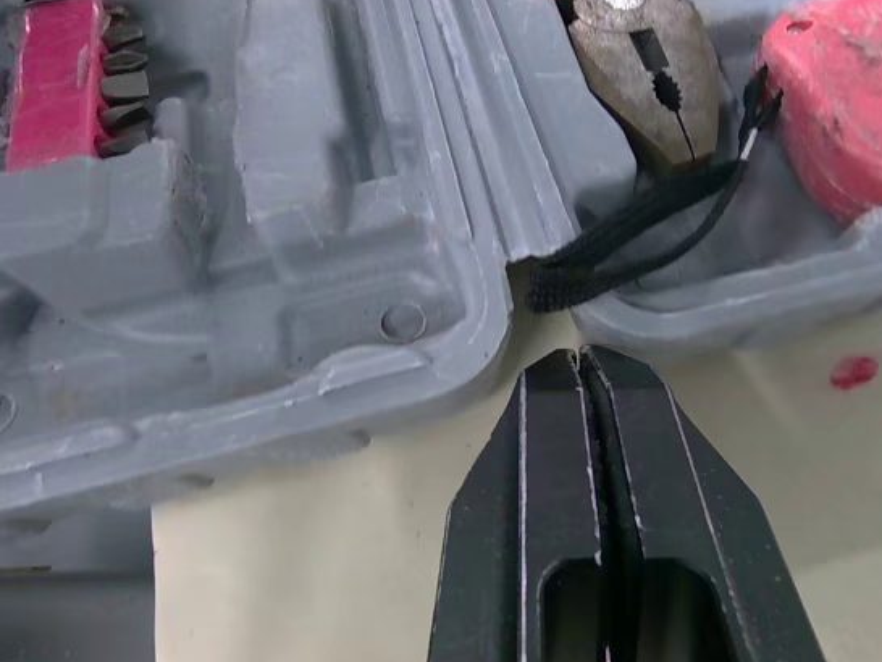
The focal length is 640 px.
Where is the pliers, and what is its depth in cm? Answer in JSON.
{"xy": [640, 41], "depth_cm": 12.9}
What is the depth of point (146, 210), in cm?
11.3
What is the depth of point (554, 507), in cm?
6.2
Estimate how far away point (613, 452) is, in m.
0.069
